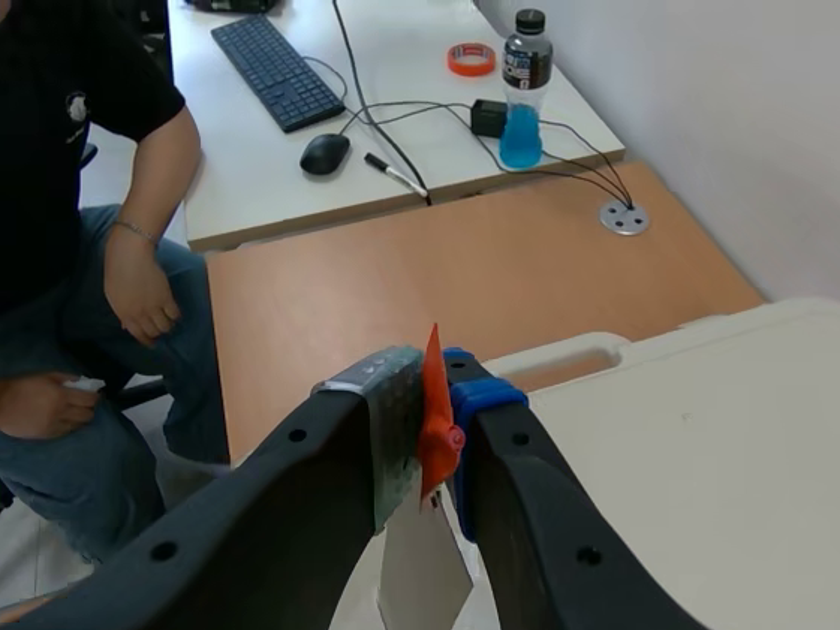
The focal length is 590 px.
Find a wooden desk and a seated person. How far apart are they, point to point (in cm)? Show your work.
Wooden desk: at (490, 277), depth ≈ 80.0 cm
Seated person: at (38, 165), depth ≈ 74.2 cm
Offset across the image ≈ 59.8 cm
Depth offset = 80.0 − 74.2 = 5.8 cm
Distance = √(offset across the image² + depth offset²) = √(59.8² + 5.8²) = 60.1 cm
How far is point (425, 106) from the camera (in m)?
1.016
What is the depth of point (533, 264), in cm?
81.5
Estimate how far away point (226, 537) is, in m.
0.067
